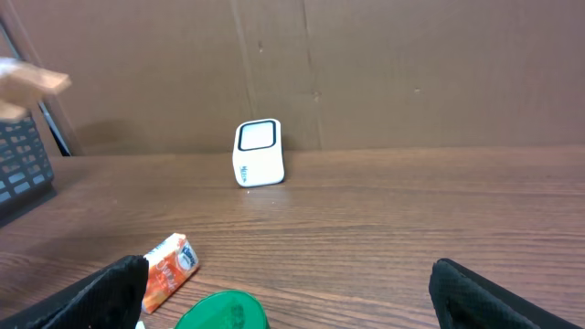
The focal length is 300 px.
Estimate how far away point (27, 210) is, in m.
0.592
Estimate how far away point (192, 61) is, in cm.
65.7
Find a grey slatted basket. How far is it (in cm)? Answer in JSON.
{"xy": [27, 172], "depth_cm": 58.2}
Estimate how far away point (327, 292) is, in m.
0.310
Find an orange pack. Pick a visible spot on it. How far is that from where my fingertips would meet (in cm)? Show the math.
Where the fingertips would meet: pixel (289, 272), depth ~ 9.5 cm
Orange pack: pixel (174, 261), depth ~ 33.6 cm
Ahead = object depth - fingertip depth = 33.6 - 9.5 = 24.1 cm
Right of the fingertips ~ -13.2 cm
Down from the fingertips ~ 7.8 cm
Distance = sqrt(ahead**2 + right**2 + down**2) = sqrt(24.1**2 + (-13.2)**2 + 7.8**2) = 28.6 cm
